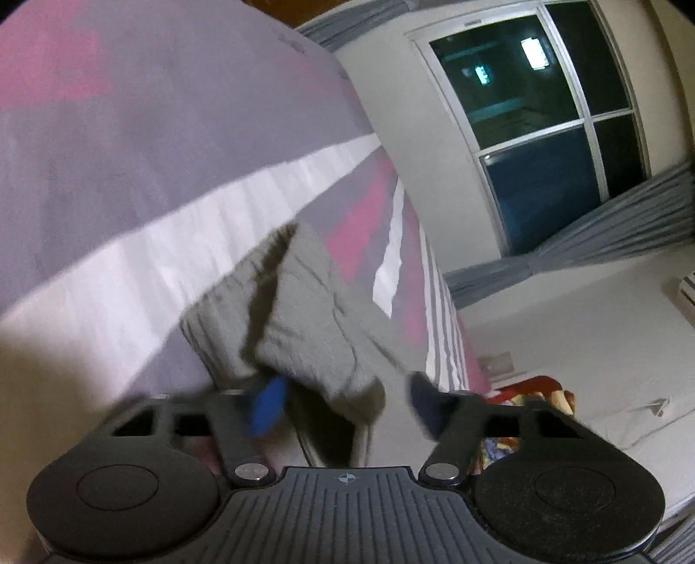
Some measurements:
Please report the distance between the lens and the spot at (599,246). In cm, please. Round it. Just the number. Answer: 178
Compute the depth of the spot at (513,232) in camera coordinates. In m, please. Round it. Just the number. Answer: 1.98
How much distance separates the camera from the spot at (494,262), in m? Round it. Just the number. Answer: 2.04
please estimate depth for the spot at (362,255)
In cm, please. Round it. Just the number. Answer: 42
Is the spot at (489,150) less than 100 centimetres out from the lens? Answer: no
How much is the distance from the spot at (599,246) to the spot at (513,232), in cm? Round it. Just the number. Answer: 69
